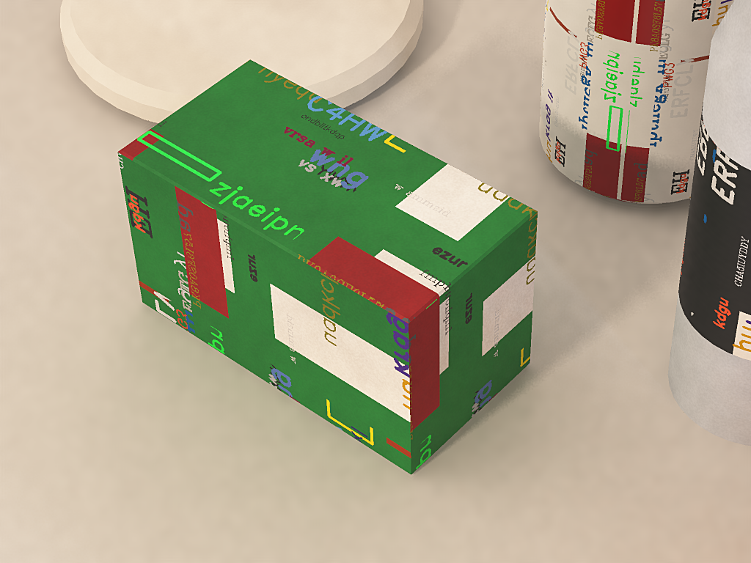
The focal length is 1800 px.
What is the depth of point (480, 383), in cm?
59.5
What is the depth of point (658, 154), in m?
0.652
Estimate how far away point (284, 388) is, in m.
0.611
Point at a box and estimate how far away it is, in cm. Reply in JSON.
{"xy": [333, 260], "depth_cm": 55.5}
